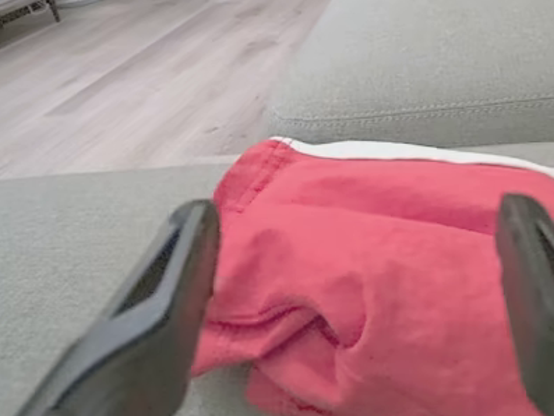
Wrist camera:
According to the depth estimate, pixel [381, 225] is 25 cm from the camera.
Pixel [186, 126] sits 165 cm from the camera.
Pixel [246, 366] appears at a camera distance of 28 cm.
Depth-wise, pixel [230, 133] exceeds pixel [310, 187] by 126 cm.
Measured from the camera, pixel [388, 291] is 21 cm away.
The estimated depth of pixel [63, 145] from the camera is 171 cm.
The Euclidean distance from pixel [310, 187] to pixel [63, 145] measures 151 cm.
